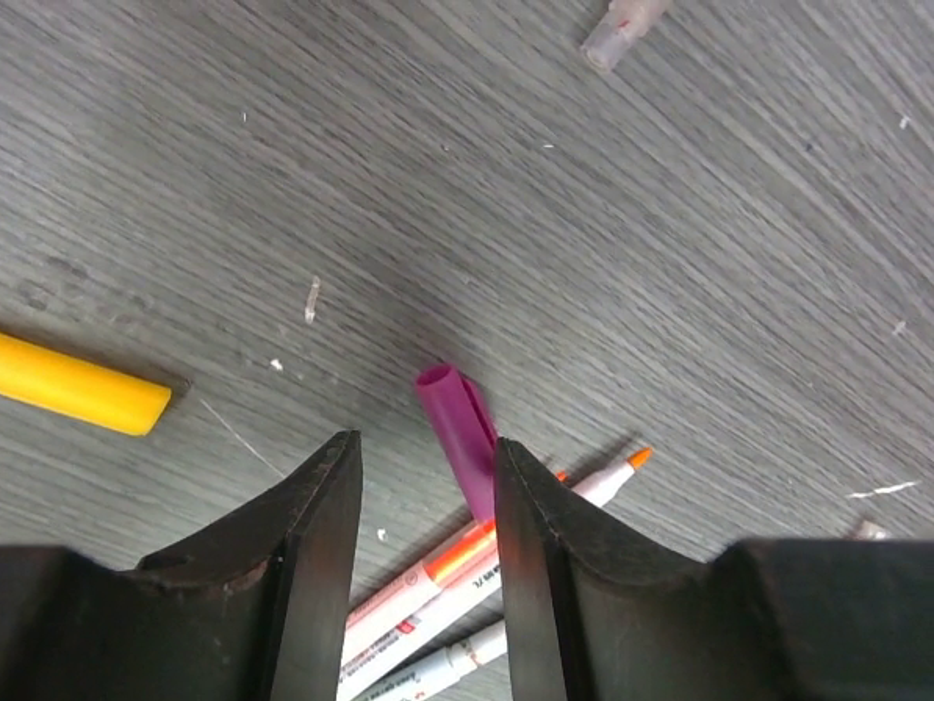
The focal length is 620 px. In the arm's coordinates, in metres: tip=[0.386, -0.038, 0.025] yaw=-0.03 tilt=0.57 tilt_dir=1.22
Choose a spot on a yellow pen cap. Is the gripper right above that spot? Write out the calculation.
Yellow pen cap: at (38, 376)
Going straight down, the gripper lands at: (419, 434)
Gap right in the image: about -0.083 m
Gap up in the image: about 0.023 m
Image right, in the arm's axes = (cos(yaw), sin(yaw)) = (cos(-0.03), sin(-0.03)) = (1.000, -0.030)
Image up, in the arm's axes = (-sin(yaw), cos(yaw)) = (0.030, 1.000)
Move = gap right * image right + gap up * image up = -0.083 * (1.000, -0.030) + 0.023 * (0.030, 1.000) = (-0.082, 0.025) m
Goal = tip + move = (0.386, -0.038) + (-0.082, 0.025) = (0.304, -0.013) m
Distance to move = sqrt((-0.082)^2 + 0.025^2) = 0.086 m
Lined up (within 0.02 m)? 0.086 >= 0.02, so no
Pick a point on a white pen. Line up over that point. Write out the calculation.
White pen: at (438, 672)
Going straight down, the gripper lands at: (419, 434)
Gap right in the image: about 0.005 m
Gap up in the image: about -0.075 m
Image right, in the arm's axes = (cos(yaw), sin(yaw)) = (cos(-0.03), sin(-0.03)) = (1.000, -0.030)
Image up, in the arm's axes = (-sin(yaw), cos(yaw)) = (0.030, 1.000)
Move = gap right * image right + gap up * image up = 0.005 * (1.000, -0.030) + (-0.075) * (0.030, 1.000) = (0.003, -0.075) m
Goal = tip + move = (0.386, -0.038) + (0.003, -0.075) = (0.389, -0.113) m
Distance to move = sqrt(0.003^2 + (-0.075)^2) = 0.075 m
Lined up before the move (within 0.02 m)? 0.075 >= 0.02, so no
